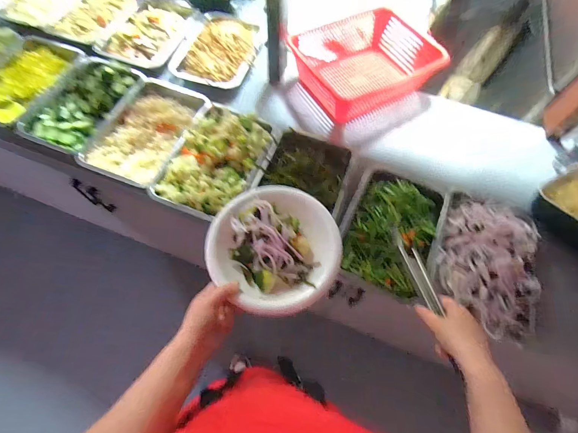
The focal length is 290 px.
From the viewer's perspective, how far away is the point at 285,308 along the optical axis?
43.8cm

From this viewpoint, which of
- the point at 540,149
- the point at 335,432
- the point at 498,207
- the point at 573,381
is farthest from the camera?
the point at 573,381

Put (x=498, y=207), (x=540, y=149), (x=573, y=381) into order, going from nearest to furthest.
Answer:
(x=498, y=207)
(x=540, y=149)
(x=573, y=381)

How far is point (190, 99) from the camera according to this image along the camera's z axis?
2.470 ft

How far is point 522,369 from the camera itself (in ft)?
4.200

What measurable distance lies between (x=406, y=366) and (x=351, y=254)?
364 mm

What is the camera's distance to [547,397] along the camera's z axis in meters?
1.191

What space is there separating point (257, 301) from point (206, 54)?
0.694 metres

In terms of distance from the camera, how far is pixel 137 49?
851 mm

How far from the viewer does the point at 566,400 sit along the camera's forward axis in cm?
114.7

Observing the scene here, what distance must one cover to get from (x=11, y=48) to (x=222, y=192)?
763 millimetres

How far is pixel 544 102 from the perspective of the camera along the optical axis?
2.764 ft

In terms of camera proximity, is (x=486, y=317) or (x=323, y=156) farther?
(x=323, y=156)

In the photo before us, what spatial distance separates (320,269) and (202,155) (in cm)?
38.4

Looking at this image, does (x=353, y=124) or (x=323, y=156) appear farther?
(x=353, y=124)

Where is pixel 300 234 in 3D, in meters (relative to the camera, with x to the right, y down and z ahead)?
(0.019, 0.030, 0.492)

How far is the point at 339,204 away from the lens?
0.650 m

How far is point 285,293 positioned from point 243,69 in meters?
0.654

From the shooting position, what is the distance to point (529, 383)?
1.251 meters

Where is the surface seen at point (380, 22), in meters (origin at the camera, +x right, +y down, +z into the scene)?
(0.266, -0.563, 0.862)

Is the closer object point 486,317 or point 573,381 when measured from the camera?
point 486,317

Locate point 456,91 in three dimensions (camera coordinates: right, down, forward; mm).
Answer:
(893, -667, 1571)

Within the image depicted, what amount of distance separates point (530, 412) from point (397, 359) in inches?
38.95
